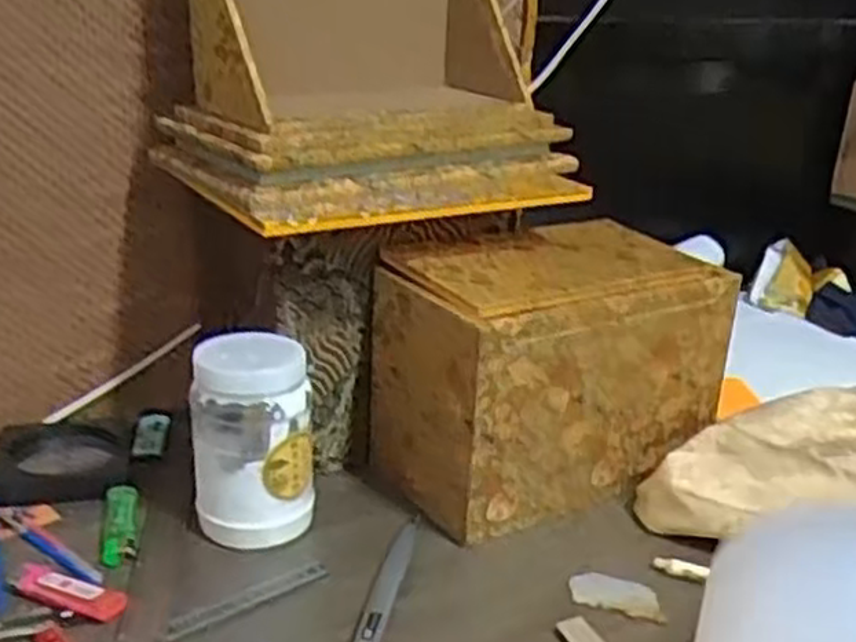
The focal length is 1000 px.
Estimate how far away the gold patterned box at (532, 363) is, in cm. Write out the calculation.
Endpoints: (370, 377), (724, 377)
Real size ≈ 26.5 cm
Size in the image = 724 − 370 = 354 px
Depth = focal length × real size / size in the image = 1000 × 26.5 / 354 = 74.9 cm
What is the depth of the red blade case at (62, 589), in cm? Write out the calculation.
Endpoints: (18, 576), (122, 613)
Real size ≈ 6.7 cm
Size in the image = √((122 − 18)² + (613 − 576)²) = 110 px
Depth = focal length × real size / size in the image = 1000 × 6.7 / 110 = 60.9 cm
